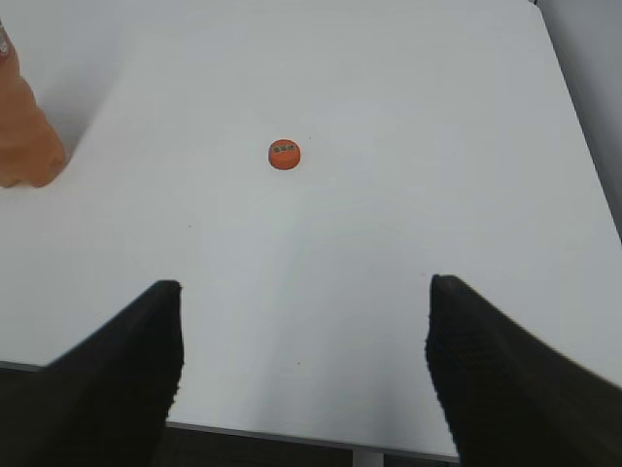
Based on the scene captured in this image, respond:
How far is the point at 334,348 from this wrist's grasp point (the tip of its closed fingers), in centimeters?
23.4

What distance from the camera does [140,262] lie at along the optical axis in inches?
14.72

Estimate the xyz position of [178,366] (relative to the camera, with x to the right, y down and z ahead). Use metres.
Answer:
(-0.032, 0.036, 0.114)

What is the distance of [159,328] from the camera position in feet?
0.333

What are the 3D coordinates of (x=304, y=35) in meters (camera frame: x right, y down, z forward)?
(-0.010, -0.213, 0.565)

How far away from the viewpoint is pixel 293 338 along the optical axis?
13.61 inches

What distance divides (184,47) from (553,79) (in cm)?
41.8

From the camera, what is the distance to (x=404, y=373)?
0.336m

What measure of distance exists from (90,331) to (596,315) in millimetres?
377

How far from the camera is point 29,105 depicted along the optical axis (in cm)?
35.9

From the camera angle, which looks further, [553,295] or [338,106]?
[338,106]

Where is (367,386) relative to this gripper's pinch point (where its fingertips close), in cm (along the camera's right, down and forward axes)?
(3.9, 9.2, 20.8)

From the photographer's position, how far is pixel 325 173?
1.443 ft

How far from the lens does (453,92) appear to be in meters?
0.519

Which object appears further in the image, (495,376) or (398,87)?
(398,87)

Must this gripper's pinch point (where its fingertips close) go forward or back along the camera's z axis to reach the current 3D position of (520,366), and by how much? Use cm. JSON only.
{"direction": "back", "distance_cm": 4.2}

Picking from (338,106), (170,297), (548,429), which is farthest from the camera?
(338,106)

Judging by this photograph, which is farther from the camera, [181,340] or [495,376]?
[181,340]

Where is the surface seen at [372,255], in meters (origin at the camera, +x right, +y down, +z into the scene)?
(0.049, 0.033, 0.391)

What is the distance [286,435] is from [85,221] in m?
0.233

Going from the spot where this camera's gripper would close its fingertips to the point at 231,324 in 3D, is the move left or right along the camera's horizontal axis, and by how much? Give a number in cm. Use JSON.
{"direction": "left", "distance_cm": 5.8}

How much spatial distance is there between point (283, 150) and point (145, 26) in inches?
10.18

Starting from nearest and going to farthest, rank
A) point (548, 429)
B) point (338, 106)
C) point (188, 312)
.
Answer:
point (548, 429), point (188, 312), point (338, 106)

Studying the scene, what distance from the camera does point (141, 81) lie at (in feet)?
1.633

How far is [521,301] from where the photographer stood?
375mm

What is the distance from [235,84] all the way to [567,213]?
1.135 feet

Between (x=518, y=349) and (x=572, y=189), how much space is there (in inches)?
16.48
